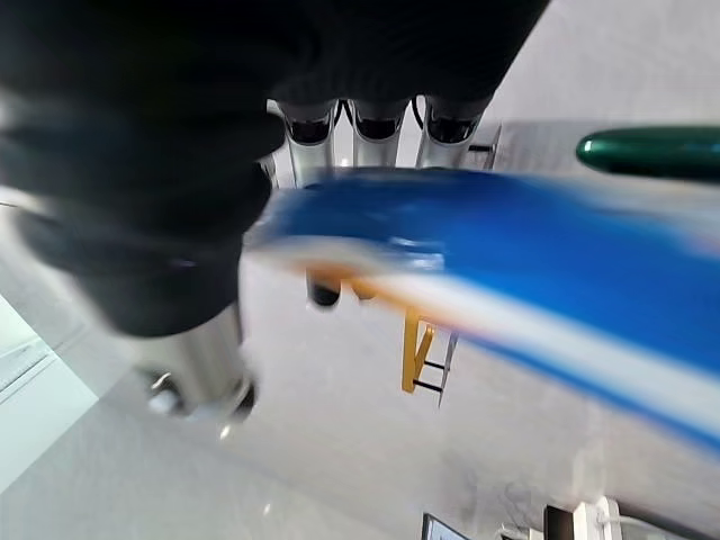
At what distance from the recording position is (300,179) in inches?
6.62

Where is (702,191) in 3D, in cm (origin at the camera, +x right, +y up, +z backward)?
(8.4, 2.2, -8.2)

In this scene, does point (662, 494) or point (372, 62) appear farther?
point (662, 494)

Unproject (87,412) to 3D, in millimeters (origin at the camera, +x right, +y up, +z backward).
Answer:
(-1159, -570, -1603)

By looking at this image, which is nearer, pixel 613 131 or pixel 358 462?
pixel 613 131

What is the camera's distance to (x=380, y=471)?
3.013ft

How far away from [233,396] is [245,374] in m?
0.016

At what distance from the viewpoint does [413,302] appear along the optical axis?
0.111 metres

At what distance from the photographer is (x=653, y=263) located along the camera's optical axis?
0.096 meters

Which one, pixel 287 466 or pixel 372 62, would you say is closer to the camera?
pixel 372 62

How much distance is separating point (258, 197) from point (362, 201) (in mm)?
33

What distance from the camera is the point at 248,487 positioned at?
128.9 centimetres

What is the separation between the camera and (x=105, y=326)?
0.095 m

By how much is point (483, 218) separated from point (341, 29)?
5.1cm

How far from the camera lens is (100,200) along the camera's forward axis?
0.215 ft

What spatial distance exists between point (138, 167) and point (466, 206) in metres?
0.076

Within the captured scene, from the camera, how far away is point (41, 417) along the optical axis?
1.477 meters

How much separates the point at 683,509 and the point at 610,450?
0.450 ft

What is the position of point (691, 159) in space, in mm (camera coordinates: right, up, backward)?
(109, 40, -111)

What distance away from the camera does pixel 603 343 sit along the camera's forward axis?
0.083 m

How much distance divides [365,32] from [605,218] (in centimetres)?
7.1

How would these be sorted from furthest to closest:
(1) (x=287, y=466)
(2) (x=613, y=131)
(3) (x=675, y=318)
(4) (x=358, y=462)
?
(1) (x=287, y=466)
(4) (x=358, y=462)
(2) (x=613, y=131)
(3) (x=675, y=318)

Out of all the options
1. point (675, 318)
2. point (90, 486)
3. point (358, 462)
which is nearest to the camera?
point (675, 318)
